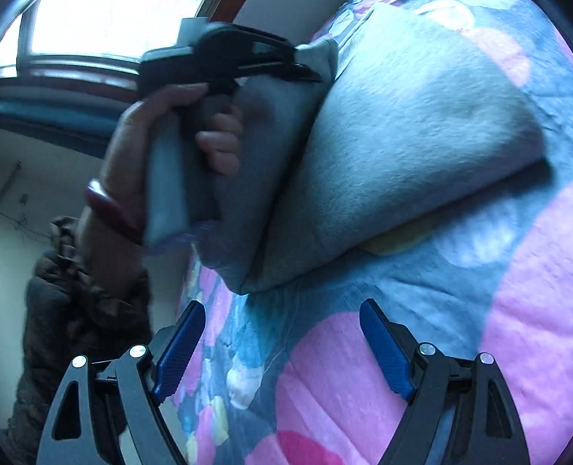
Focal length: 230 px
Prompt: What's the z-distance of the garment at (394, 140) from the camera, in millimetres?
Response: approximately 118 mm

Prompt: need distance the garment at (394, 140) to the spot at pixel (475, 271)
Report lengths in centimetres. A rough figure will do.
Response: approximately 8 cm

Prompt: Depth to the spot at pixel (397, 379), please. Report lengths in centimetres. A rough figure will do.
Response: approximately 6 cm

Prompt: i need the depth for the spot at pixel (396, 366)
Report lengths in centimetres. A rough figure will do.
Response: approximately 7 cm

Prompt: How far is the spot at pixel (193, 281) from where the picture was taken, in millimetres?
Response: approximately 777 mm

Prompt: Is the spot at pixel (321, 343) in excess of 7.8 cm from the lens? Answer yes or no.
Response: yes

